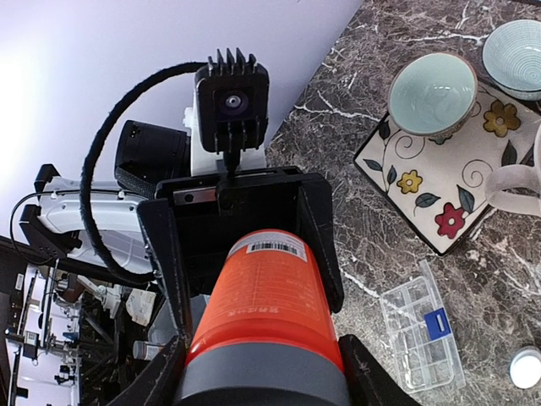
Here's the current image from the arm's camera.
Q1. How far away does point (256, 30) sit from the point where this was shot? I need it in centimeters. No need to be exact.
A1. 55 cm

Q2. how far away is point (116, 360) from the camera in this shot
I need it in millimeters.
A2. 2703 mm

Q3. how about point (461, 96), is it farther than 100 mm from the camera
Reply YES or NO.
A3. YES

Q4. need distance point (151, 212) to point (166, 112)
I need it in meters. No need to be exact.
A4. 0.50 m

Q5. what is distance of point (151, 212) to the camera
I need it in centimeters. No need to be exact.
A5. 15 cm

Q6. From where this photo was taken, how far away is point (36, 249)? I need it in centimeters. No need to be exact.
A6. 32 cm

